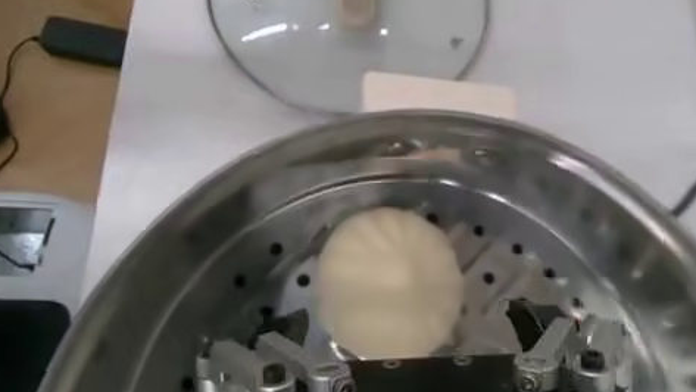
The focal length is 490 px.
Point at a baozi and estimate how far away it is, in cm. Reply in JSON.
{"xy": [389, 277], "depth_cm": 22.0}
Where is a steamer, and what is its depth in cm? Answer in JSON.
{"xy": [131, 322], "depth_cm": 19.5}
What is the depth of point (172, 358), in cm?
23.3
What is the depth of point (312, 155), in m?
0.221
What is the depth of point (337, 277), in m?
0.225
